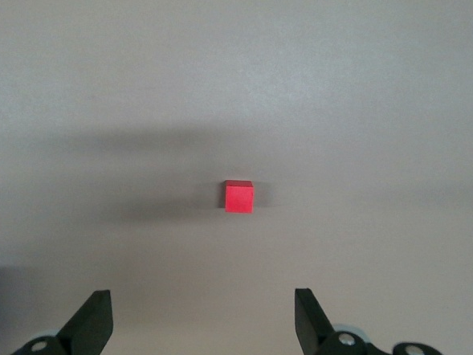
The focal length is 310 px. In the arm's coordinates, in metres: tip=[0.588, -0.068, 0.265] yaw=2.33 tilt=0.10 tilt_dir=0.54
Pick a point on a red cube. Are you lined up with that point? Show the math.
Red cube: at (239, 191)
Where the gripper would land: (218, 182)
Error right in the picture: about 0.028 m
Error up in the picture: about -0.006 m
Picture right, in the arm's axes = (cos(yaw), sin(yaw)) = (cos(2.33), sin(2.33)) = (-0.688, 0.725)
Picture up, in the arm's axes = (-sin(yaw), cos(yaw)) = (-0.725, -0.688)
Move = error right * picture right + error up * picture up = 0.028 * (-0.688, 0.725) + (-0.006) * (-0.725, -0.688) = (-0.015, 0.024) m
Goal = tip + move = (0.588, -0.068) + (-0.015, 0.024) = (0.573, -0.044) m
Length of the move = sqrt((-0.015)^2 + 0.024^2) = 0.028 m
Lined up (within 0.02 m)? 0.028 >= 0.02, so no
